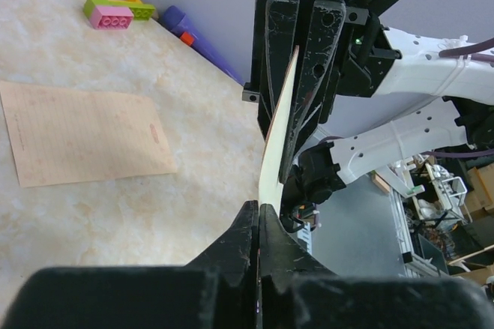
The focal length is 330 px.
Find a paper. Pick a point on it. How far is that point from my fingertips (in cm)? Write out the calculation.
Where the fingertips would meet: at (258, 212), depth: about 14.9 cm
Paper: at (88, 136), depth: about 43.3 cm
Forward = object depth - fingertip depth = 43.3 - 14.9 = 28.4 cm
Right of the fingertips: about -22.8 cm
Down from the fingertips: about -6.4 cm
Distance = sqrt(forward^2 + right^2 + down^2) = sqrt(28.4^2 + (-22.8)^2 + (-6.4)^2) = 37.0 cm
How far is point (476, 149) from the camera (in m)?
0.473
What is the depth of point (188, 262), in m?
0.080
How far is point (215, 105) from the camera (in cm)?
65.3
